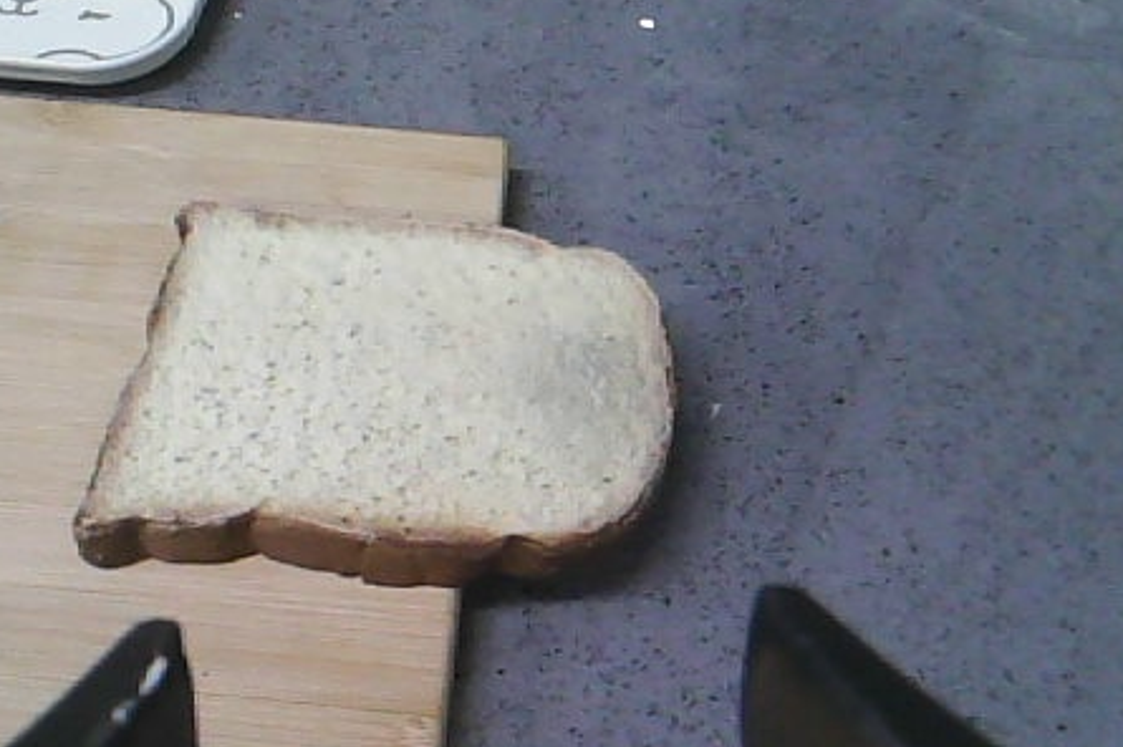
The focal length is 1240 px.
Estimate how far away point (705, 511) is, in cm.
32.9
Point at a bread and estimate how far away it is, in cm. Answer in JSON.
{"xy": [387, 399], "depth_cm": 30.9}
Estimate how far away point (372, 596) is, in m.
0.29
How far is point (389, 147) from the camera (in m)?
0.40
